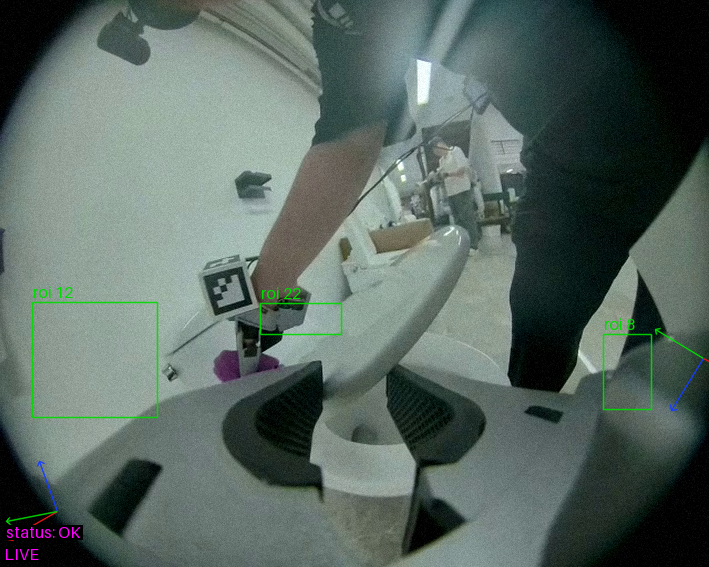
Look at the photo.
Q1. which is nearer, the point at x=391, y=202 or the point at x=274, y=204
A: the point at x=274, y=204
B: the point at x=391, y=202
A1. A

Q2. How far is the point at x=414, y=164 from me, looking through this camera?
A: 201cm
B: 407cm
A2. B

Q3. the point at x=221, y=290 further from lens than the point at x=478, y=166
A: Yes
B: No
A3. B

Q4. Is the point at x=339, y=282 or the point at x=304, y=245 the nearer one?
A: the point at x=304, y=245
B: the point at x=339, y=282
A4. A

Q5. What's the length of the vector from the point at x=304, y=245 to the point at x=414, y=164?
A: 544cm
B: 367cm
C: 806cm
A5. A

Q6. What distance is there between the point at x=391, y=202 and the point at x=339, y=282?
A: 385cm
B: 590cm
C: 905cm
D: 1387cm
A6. A

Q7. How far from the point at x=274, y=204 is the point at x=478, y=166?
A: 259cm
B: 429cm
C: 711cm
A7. B

